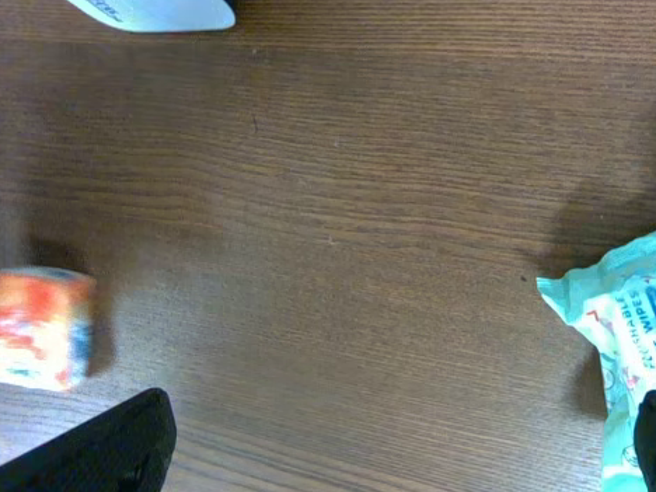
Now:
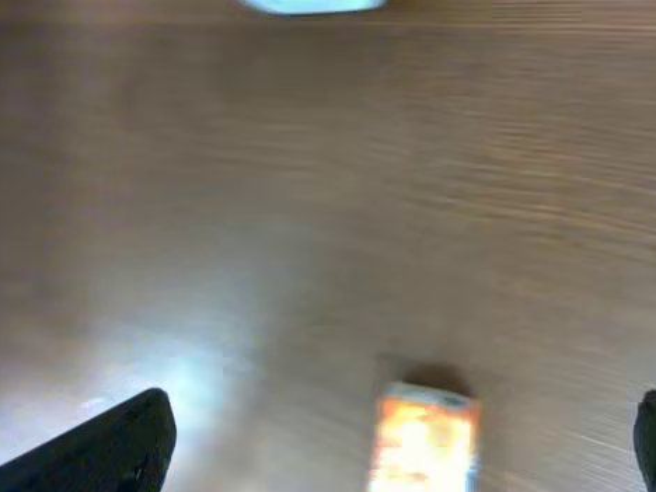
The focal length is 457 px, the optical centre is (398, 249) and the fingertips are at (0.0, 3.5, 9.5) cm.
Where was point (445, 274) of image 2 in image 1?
[324, 289]
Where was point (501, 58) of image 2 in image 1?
[356, 77]
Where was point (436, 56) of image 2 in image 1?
[294, 76]
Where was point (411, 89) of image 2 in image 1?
[273, 108]
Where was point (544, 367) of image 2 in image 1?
[425, 371]
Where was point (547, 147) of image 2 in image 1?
[409, 161]
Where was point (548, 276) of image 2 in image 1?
[421, 284]
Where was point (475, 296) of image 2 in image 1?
[355, 309]
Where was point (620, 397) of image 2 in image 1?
[493, 391]
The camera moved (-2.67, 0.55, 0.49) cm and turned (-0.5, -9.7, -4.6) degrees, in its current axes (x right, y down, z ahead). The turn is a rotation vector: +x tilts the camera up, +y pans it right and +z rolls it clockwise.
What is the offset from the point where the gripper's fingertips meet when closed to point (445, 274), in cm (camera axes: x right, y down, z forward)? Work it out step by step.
Match in image 1: (324, 289)
Lens distortion: small
Without the rotation = (324, 289) rotated by (0.5, 9.7, 4.6) degrees = (399, 282)
Shift in x = 399 − 445 = -46 px
Pixels from centre = 399 − 398 = 1 px
Depth = (focal length × move right − pixels from centre × move ahead) / shift = (457 × (-2.67) − 1 × 0.49) / (-46) = (-1220.19 − 0.49) / (-46) = -1220.68 / (-46) = 26.5 cm
Right of the camera = (x − centre x) × depth / focal length = (445 − 398) × 26.5 / 457 = 2.7 cm
Down from the camera = (y − centre y) × depth / focal length = (274 − 249) × 26.5 / 457 = 1.4 cm
From the fingertips = (right, down, depth) − fingertips = (2.7, 1.4, 26.5) − (0.0, 3.5, 9.5) = (2.7, -2.1, 17.0) cm
Between the fingers? no
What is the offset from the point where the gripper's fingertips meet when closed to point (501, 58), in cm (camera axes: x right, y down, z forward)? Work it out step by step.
Match in image 1: (356, 77)
Lens distortion: small
Without the rotation = (356, 77) rotated by (0.5, 9.7, 4.6) degrees = (448, 72)
Shift in x = 448 − 501 = -53 px
Pixels from centre = 448 − 398 = 50 px
Depth = (focal length × move right − pixels from centre × move ahead) / shift = (457 × (-2.67) − 50 × 0.49) / (-53) = (-1220.19 − 24.5) / (-53) = -1244.69 / (-53) = 23.5 cm
Right of the camera = (x − centre x) × depth / focal length = (501 − 398) × 23.5 / 457 = 5.3 cm
Down from the camera = (y − centre y) × depth / focal length = (58 − 249) × 23.5 / 457 = -9.8 cm
From the fingertips = (right, down, depth) − fingertips = (5.3, -9.8, 23.5) − (0.0, 3.5, 9.5) = (5.3, -13.3, 14.0) cm
Between the fingers? no
